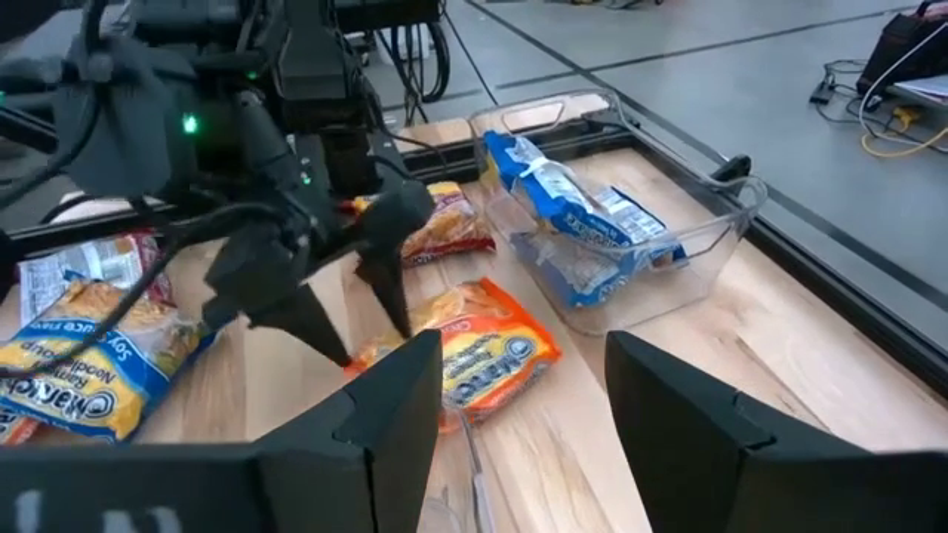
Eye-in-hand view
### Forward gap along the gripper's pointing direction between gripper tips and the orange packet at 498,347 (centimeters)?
22 cm.

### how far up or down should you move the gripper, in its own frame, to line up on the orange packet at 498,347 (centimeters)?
12 cm down.

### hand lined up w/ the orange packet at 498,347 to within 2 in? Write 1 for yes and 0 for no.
0

